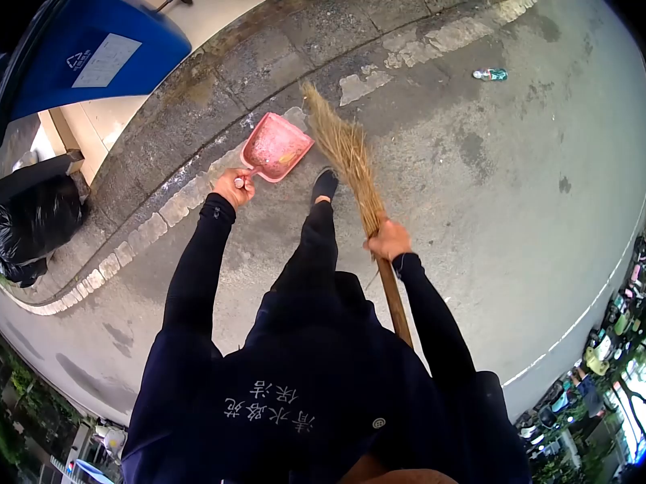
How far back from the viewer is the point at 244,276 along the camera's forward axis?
4.602ft

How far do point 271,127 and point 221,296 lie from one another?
1.067 m

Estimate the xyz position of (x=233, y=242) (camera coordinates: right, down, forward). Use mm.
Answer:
(-491, 2, 1306)

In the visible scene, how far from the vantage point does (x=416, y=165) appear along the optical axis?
1148 millimetres

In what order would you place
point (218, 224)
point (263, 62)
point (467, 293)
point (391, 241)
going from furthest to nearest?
1. point (467, 293)
2. point (263, 62)
3. point (391, 241)
4. point (218, 224)

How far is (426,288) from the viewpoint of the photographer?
0.433 m

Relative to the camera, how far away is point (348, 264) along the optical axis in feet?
4.445

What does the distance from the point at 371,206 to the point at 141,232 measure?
55.85 inches

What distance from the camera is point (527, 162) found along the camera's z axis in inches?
46.96

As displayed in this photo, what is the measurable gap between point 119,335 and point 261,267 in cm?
200.9

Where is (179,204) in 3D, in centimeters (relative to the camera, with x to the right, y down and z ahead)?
(-80.3, -21.7, 122.0)

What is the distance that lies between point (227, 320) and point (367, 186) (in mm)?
1376

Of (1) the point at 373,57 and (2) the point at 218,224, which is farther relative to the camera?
(1) the point at 373,57

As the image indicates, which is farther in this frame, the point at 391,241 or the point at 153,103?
the point at 153,103

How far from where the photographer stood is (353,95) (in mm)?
1009

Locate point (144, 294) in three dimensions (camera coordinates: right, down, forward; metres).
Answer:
(-1.356, 0.384, 1.492)

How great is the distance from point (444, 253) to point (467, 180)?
0.462 m

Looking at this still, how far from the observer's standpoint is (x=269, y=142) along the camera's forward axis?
108.2cm

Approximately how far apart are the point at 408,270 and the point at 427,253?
102.5 cm

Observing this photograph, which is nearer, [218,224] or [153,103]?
[218,224]

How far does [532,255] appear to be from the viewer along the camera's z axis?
162.0cm

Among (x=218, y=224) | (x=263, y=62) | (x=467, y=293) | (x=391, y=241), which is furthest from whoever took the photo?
(x=467, y=293)

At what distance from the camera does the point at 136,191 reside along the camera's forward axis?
110.9cm
